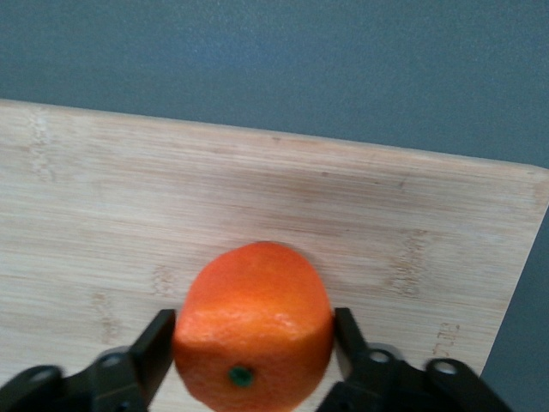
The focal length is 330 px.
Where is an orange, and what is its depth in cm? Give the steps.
Pixel: (254, 332)
Opposite edges: (176, 327), (332, 327)
Apparent size = 332 − 176 = 156 px
True size ≈ 6.2 cm
Distance from the camera = focal length × true size / apparent size = 330 × 6.2 / 156 = 13.1 cm
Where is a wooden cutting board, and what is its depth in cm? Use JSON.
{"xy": [118, 203], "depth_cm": 16.4}
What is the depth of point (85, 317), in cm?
18.8
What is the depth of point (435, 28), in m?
0.143
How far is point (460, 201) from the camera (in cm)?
15.3
